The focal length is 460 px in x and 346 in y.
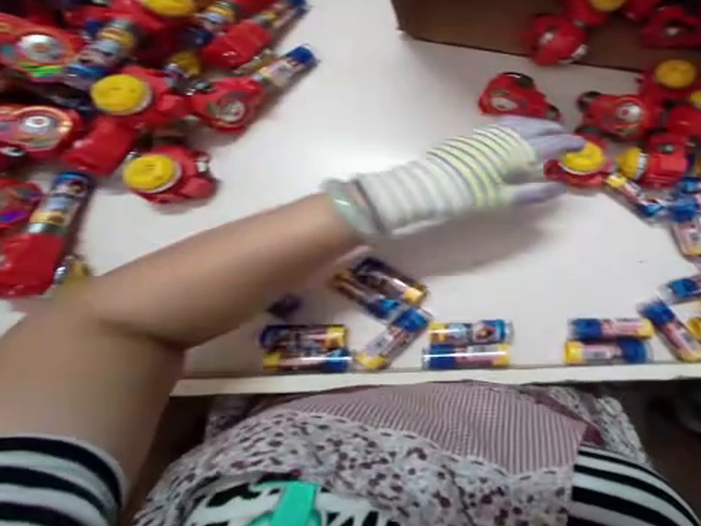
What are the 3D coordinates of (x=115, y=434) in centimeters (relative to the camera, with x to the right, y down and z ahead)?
(-10.5, 10.4, 29.4)

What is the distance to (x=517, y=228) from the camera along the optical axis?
41.1 centimetres

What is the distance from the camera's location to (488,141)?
0.974 feet

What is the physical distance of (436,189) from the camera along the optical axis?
11.93 inches

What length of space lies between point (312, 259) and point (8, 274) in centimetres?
24.4

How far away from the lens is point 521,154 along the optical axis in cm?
28.6

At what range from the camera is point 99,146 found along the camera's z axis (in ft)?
1.432

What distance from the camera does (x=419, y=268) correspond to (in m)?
0.439

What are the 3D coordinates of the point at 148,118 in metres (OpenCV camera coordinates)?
(-0.164, -0.163, 0.420)

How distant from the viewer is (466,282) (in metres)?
0.430

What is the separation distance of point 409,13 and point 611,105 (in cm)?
23.8

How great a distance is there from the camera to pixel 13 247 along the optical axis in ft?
1.457

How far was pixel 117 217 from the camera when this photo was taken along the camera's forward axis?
18.94 inches

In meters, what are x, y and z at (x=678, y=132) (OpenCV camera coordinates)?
(0.300, -0.155, 0.347)
